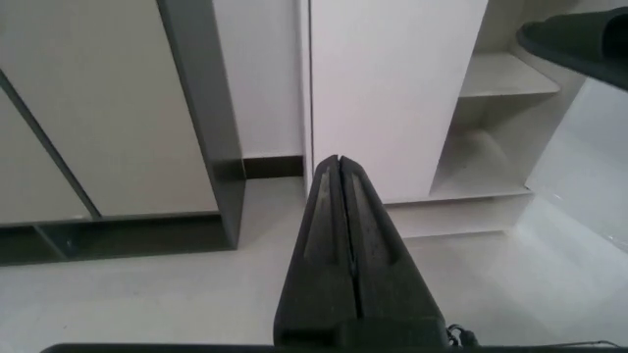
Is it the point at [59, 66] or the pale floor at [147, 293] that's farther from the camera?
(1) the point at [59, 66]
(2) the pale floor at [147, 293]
(2)
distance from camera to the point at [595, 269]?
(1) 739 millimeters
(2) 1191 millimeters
(1)
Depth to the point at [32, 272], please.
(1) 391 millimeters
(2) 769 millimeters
(2)
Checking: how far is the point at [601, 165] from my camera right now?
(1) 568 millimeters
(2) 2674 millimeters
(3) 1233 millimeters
(1)
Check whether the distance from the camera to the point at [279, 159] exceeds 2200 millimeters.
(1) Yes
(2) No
(2)
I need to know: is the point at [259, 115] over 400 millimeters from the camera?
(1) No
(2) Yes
(2)
